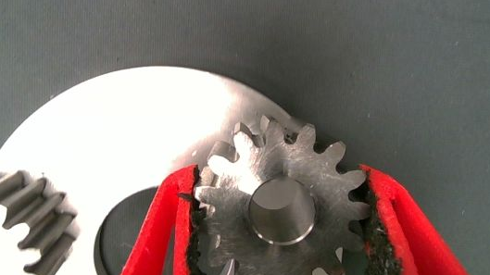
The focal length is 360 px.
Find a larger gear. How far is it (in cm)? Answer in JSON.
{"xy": [288, 238], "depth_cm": 8.3}
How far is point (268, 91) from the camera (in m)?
0.145
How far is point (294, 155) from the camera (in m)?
0.083
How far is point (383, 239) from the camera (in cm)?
7.4
